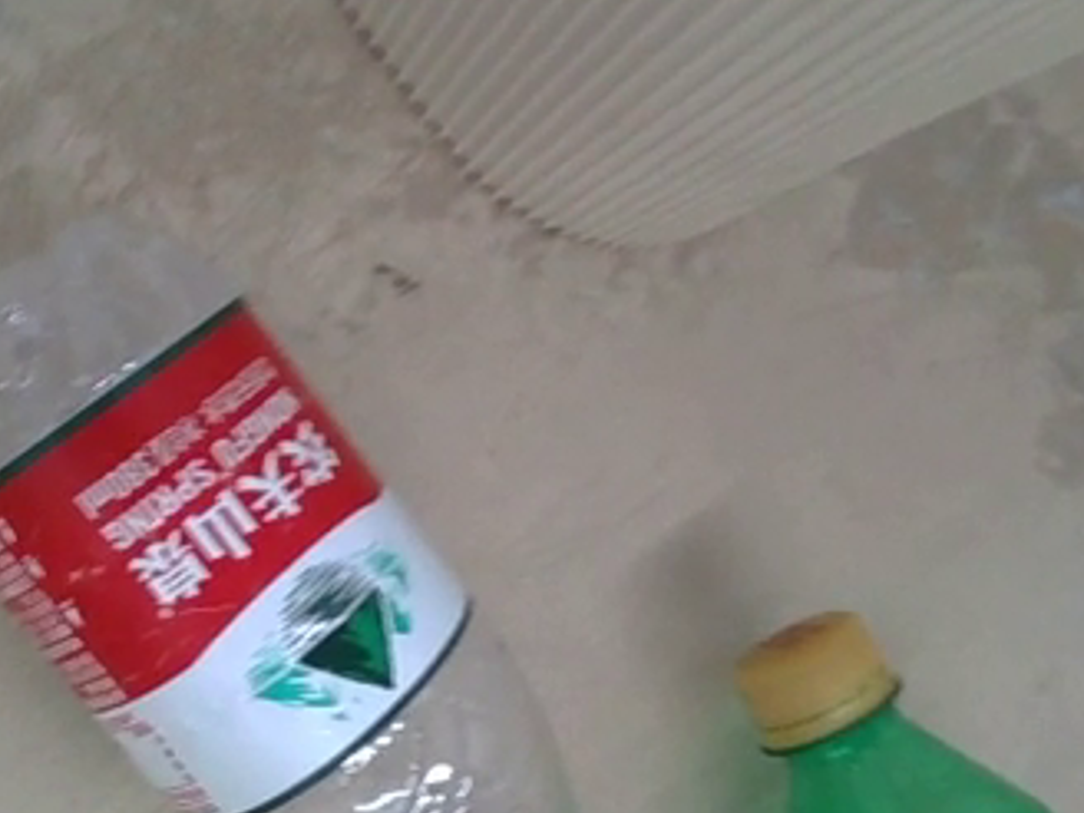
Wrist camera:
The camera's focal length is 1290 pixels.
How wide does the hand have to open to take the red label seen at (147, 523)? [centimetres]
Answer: 4 cm
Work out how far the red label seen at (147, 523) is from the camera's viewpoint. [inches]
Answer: 7 in
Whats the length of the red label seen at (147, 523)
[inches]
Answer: 2 in
